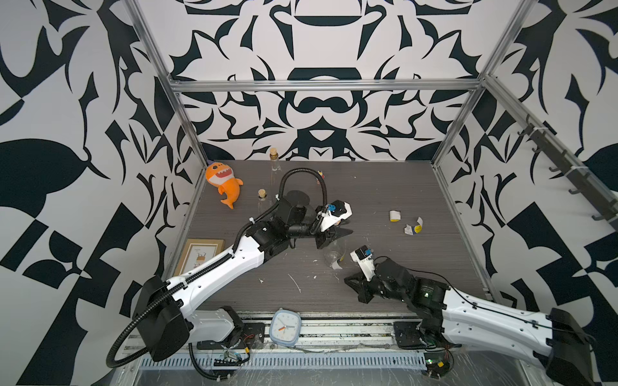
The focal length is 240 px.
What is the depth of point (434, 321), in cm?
66.0
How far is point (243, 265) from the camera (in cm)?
48.8
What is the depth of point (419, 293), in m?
0.59
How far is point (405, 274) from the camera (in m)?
0.59
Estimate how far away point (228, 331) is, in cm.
62.2
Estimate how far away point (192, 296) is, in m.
0.42
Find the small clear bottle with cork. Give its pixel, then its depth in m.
(262, 193), 0.765 m
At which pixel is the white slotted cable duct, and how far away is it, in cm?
(372, 361), 72.1 cm
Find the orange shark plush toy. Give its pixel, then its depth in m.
(227, 184), 1.061 m
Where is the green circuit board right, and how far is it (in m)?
(437, 364), 0.719 m
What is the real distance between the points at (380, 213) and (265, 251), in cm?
66.3
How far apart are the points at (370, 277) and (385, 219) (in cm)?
37.8
